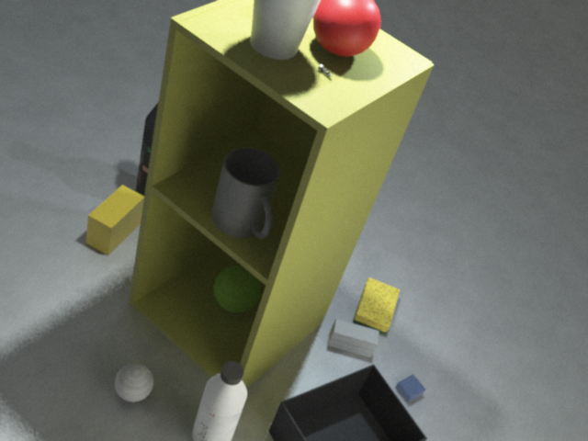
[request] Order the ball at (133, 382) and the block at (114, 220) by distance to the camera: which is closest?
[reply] The ball.
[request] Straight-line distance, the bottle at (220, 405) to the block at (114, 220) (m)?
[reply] 0.4 metres.
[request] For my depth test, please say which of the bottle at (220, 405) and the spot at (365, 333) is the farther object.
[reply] The spot at (365, 333).
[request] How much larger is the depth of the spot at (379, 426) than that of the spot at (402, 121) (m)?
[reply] 0.2 metres.
